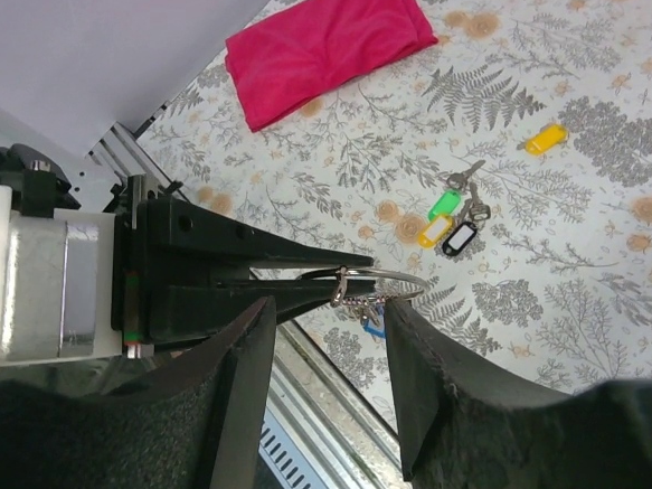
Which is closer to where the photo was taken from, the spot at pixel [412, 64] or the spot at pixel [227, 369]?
the spot at pixel [227, 369]

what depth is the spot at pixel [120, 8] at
approx. 70.7 cm

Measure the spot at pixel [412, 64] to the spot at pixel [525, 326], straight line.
approx. 39.3 cm

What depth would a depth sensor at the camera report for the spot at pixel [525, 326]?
approx. 45.4 cm

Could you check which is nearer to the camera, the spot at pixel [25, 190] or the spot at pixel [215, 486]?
the spot at pixel [215, 486]

